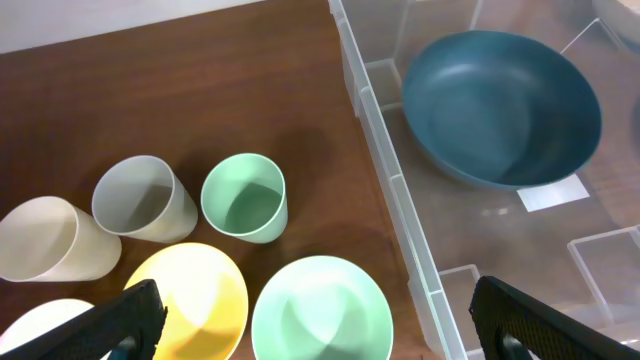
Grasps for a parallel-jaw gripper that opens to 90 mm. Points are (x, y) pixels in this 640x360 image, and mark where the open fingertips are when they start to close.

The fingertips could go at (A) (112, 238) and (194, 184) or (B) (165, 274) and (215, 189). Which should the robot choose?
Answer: A

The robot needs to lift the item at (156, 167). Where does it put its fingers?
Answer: [[118, 243], [179, 167]]

